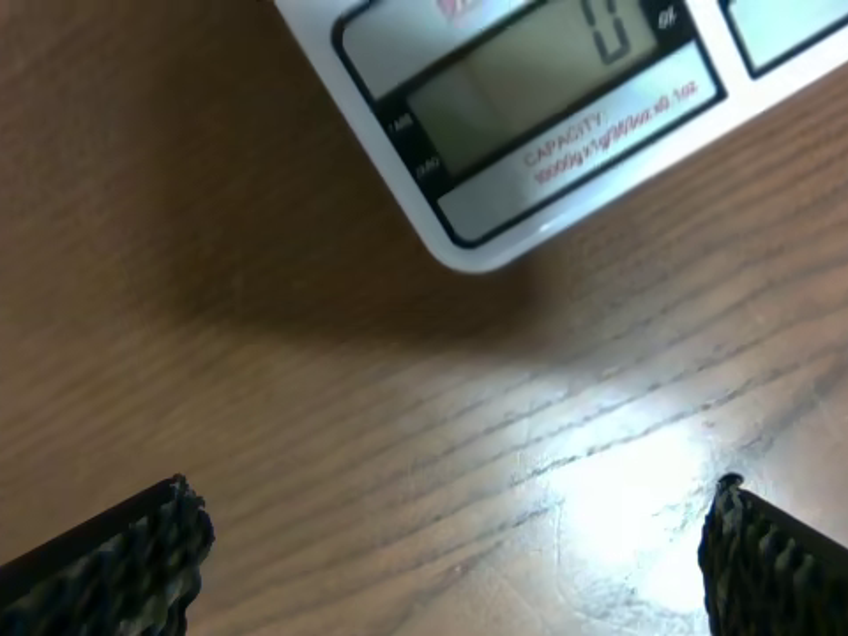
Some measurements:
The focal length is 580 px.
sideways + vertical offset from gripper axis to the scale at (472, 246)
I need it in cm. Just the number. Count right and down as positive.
[+0.4, -3.0]
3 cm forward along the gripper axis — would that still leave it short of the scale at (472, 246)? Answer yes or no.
yes
